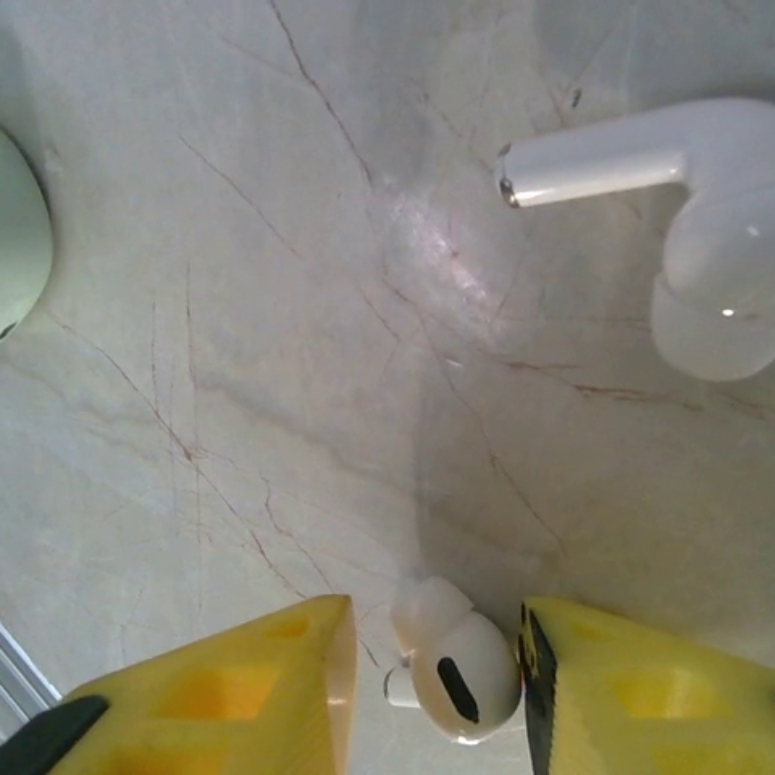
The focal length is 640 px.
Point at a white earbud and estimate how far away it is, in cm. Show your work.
Position in the image: (462, 680)
Opposite edges: (390, 611), (502, 723)
Size in pixels = √((502 - 390)² + (723 - 611)²) = 158 px
Real size ≈ 2.3 cm
Distance from the camera = focal length · real size / size in pixels = 640 · 2.3 / 158 = 9.3 cm
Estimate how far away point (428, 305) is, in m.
0.079
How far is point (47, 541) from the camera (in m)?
0.166
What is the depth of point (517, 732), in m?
0.104
